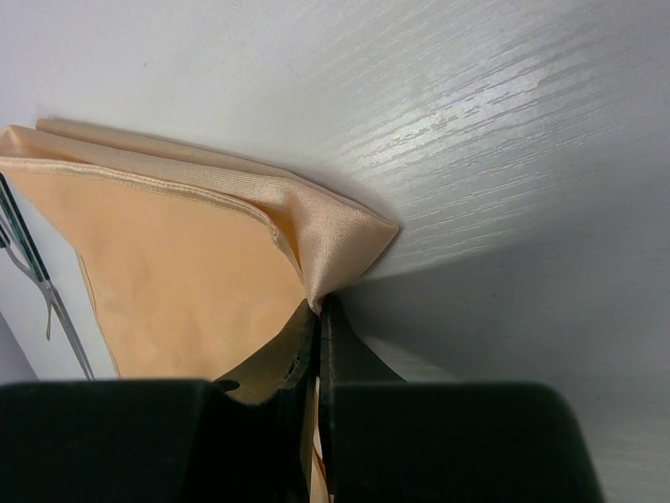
**How far is the point at column 386, row 19 from where the picture was taken?**
Around 4.0 inches

**Along the camera's depth axis, how much farther is the point at column 119, row 227 than the point at column 295, row 18?**
Around 4.2 inches

**What distance is there between the point at column 119, row 227 and the point at column 560, row 343?**
Around 8.4 inches

**What's the length of the vector from the point at column 151, row 264 to the point at column 528, row 335?**
Around 7.4 inches

**Depth of the point at column 151, row 264 from the viewer?**
Around 8.7 inches

**Find the depth of the point at column 560, row 343.**
Around 4.1 inches

**Could you estimate how far the point at column 472, row 335 is from the camera?**
Around 4.7 inches

**I'm checking: the point at column 528, row 335 further than 3 inches from the camera?**
Yep

